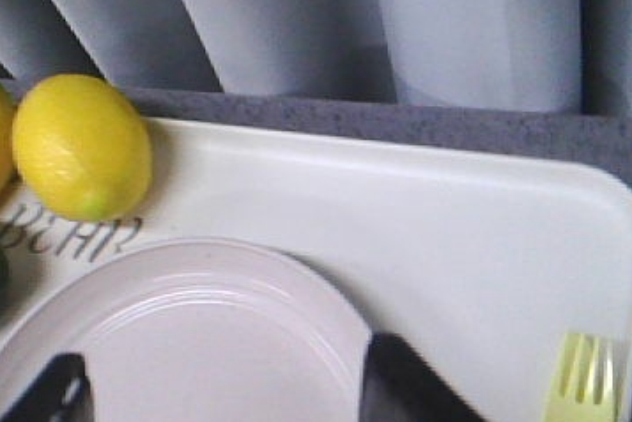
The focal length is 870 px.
### Do you know how wide the lemon near column 80, row 139 is? Measure in inches. Return JSON.
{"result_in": 2.6}

### The lemon near column 80, row 139 is how far from the camera? Measure in inches. Return JSON.
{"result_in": 15.8}

### Please report the distance between the lens and the plate near column 222, row 351. Measure in inches. Return JSON.
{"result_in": 15.2}

